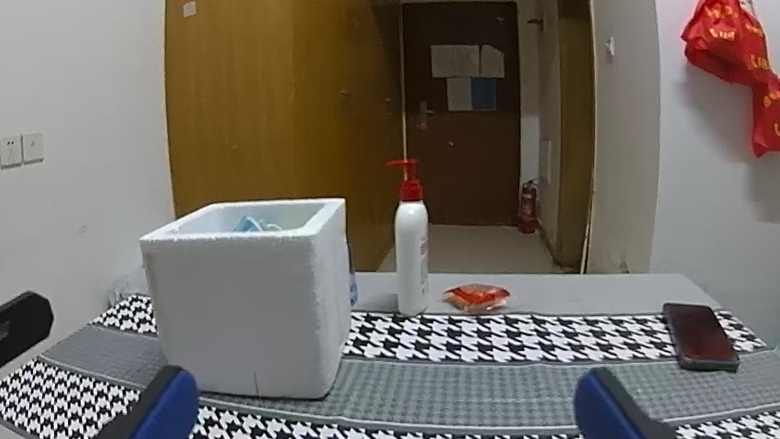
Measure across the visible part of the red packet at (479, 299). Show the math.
Actual span: about 8.9 cm
Edges: (445, 299), (508, 299)
Span in the image = 508 - 445 = 63 px
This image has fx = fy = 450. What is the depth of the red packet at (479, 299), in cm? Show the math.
Depth = focal length * actual span / span in the image = 450 * 8.9 / 63 = 63.6 cm
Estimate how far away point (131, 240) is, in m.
1.52
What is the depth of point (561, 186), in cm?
288.2
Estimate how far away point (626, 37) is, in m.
1.48
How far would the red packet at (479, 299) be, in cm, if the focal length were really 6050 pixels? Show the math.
Depth = focal length * actual span / span in the image = 6050 * 8.9 / 63 = 854.7 cm
